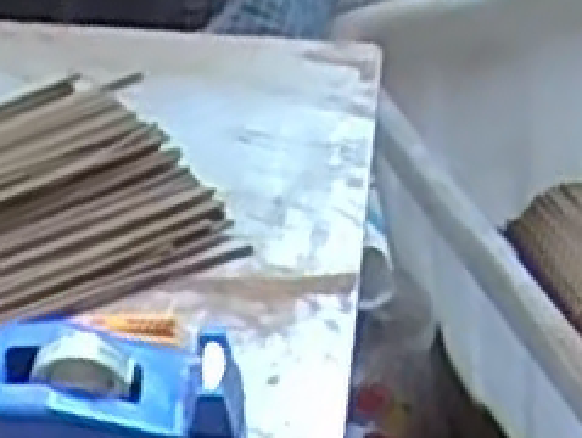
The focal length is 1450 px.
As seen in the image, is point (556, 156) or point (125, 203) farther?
point (556, 156)

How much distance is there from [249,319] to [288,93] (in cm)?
17.7

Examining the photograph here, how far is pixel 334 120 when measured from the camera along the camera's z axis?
0.756 meters

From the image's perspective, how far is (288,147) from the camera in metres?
0.734

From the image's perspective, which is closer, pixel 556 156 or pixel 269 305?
pixel 269 305

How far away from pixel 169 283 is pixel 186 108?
12.9 centimetres

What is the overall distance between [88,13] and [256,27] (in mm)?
96

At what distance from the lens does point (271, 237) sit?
67.9 cm

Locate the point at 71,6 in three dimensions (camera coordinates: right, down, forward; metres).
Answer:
(-0.126, -0.122, 0.848)

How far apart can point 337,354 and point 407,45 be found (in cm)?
49.4

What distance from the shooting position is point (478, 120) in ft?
3.695

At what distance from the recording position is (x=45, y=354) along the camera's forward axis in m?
0.552

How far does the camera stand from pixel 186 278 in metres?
0.658

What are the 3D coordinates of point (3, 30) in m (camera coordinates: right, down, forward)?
(-0.162, -0.106, 0.837)

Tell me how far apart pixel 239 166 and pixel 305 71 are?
9.1 centimetres

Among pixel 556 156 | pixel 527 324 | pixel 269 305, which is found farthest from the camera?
pixel 556 156

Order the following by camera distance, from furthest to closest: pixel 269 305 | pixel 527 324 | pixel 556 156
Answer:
pixel 556 156, pixel 527 324, pixel 269 305

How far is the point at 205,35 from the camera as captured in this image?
82.3 cm

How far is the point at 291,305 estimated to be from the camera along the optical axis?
0.647m

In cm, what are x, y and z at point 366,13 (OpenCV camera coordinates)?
(5.5, -14.9, 105.7)

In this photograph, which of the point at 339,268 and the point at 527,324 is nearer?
the point at 339,268

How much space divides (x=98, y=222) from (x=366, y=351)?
385 millimetres

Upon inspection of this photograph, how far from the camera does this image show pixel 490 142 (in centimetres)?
114.1
